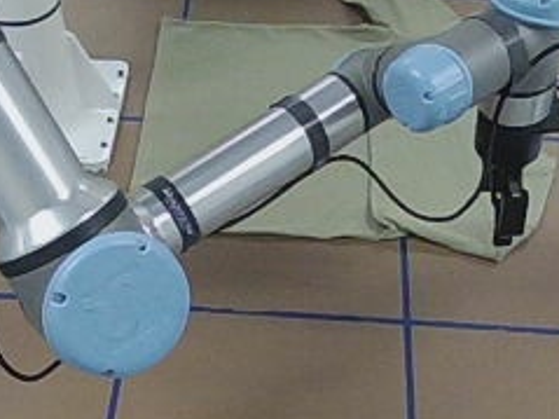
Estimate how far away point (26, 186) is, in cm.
63.9
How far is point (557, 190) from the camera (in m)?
1.389
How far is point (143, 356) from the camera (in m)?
0.680
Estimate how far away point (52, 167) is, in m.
0.645
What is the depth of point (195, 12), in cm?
166.2
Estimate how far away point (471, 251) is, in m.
1.310
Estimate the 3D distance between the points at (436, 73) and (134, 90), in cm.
86.5
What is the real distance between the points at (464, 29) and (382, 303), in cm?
51.7
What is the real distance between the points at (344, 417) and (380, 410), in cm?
4.9
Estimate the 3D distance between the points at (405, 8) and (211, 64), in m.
0.412
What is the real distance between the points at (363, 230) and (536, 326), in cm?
29.4
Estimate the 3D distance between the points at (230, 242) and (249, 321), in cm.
15.0
